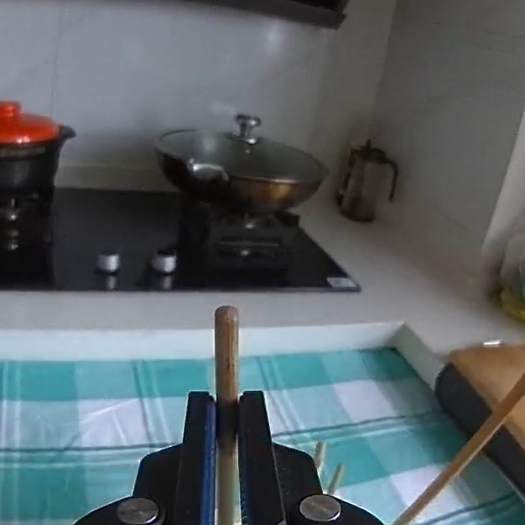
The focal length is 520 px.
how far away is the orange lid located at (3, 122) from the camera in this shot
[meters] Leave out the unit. 0.754
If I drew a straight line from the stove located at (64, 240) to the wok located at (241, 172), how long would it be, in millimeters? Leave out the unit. 316
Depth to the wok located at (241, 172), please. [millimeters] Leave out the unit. 806
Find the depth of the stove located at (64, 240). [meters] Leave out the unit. 0.847
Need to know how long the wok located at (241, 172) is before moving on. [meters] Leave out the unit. 0.295
